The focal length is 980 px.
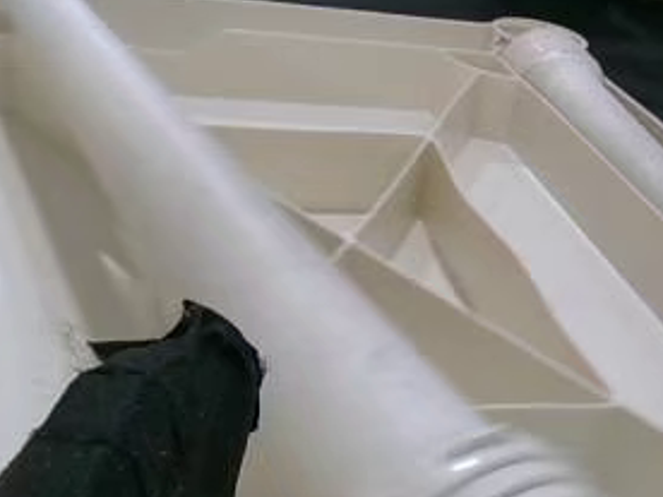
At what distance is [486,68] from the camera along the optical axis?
46.5 cm

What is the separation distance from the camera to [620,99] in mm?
429

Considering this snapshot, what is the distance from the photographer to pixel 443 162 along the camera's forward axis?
14.10 inches

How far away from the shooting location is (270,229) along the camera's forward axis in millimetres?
201

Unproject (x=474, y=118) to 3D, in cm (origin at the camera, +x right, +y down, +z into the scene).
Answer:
(6.6, -5.9, 44.5)

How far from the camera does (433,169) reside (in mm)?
360

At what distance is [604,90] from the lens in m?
0.433

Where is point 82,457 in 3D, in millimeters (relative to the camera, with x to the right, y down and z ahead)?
(-17, 15, 74)

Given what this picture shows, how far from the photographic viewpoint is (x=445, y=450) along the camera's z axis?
13.1 centimetres

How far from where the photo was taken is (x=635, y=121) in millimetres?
405

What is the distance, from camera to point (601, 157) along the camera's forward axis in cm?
37.4

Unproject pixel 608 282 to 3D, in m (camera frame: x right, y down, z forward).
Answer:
(0.097, 0.012, 0.334)
